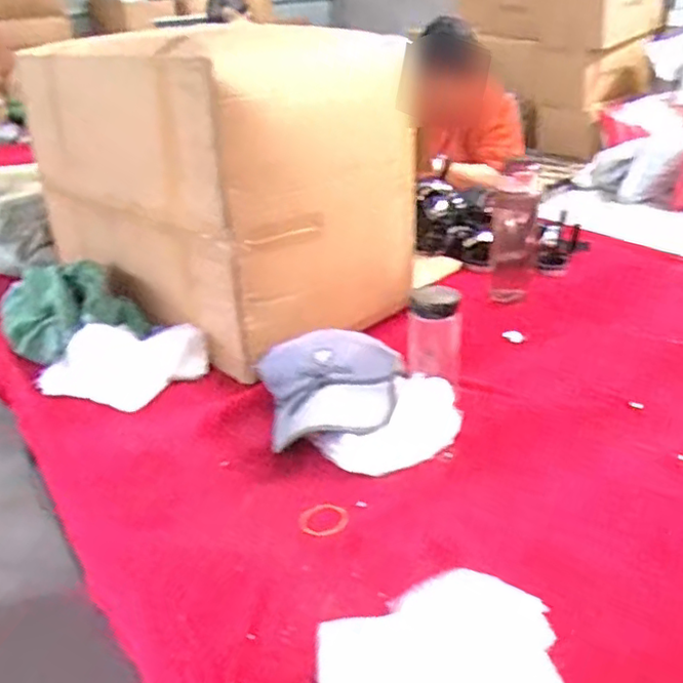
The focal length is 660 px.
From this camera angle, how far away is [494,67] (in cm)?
205.1

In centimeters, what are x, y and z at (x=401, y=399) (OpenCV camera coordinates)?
(7.9, 7.6, 86.4)

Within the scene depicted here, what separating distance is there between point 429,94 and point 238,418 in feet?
4.89

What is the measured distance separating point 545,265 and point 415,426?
27.08 inches

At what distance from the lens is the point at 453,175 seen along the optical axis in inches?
82.72

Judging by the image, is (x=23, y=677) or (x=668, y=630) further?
(x=23, y=677)

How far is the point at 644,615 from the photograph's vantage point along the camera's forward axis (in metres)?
0.62

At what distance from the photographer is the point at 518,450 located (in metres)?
0.84

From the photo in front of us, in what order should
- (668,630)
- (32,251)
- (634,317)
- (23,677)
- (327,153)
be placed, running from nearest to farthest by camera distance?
(668,630) → (327,153) → (634,317) → (32,251) → (23,677)

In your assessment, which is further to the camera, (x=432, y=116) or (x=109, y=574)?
(x=432, y=116)

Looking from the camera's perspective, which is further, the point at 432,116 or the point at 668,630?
the point at 432,116

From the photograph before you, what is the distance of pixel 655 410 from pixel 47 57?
44.23 inches

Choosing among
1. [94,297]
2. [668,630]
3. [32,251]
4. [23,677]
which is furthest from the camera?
[23,677]

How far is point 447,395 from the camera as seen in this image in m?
0.87

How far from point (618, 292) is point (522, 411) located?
1.952ft

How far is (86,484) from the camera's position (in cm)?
89.6

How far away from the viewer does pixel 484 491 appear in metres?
0.78

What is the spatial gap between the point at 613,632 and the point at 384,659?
217mm

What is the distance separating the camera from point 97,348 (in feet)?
3.47

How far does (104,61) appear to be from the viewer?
99.5 centimetres

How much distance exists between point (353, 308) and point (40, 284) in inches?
19.98

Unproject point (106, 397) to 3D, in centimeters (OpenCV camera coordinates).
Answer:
(-36.1, 8.6, 100.9)

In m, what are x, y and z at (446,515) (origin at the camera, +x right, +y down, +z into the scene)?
(0.120, 0.198, 0.750)
